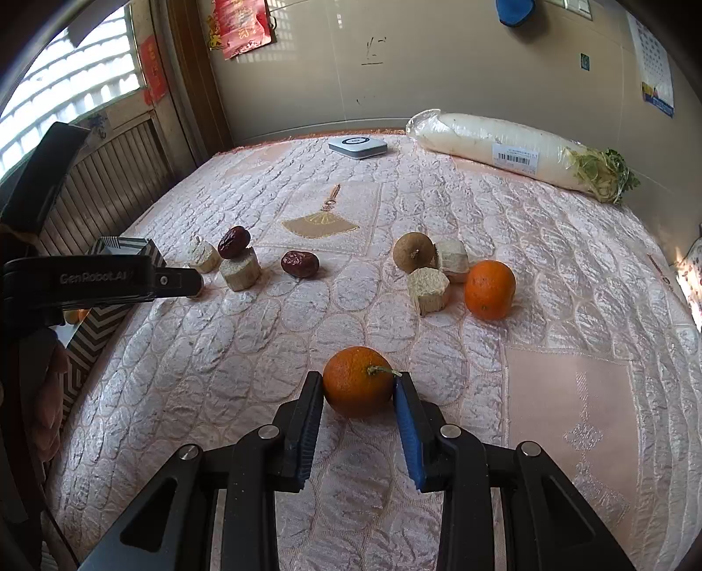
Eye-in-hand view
Question: With y measured downward from the top of the image, whose center has the lower y number, the orange at (358, 381) or the wrapped white radish?
Answer: the wrapped white radish

Question: With a depth crop keeping only points closer than some threshold, which of the orange at (358, 381) or the wrapped white radish could be kept while the other is removed?
Answer: the orange

Question: Which way do you tap the wrapped white radish, right or left in this view, to open the gap between it and the orange at (358, 381)?
Answer: right

Question: Trimming the image from the bottom edge upward, which of the wrapped white radish or the orange at (358, 381) stays visible longer?
Answer: the wrapped white radish

Question: Camera's view: is rightward or leftward the way to push the wrapped white radish so it ends up touching the orange at (358, 381)?
Answer: leftward

Question: If the gripper traveled in a straight line from the camera to each object, which trip would be longer, the orange at (358, 381) or the wrapped white radish?
Answer: the wrapped white radish

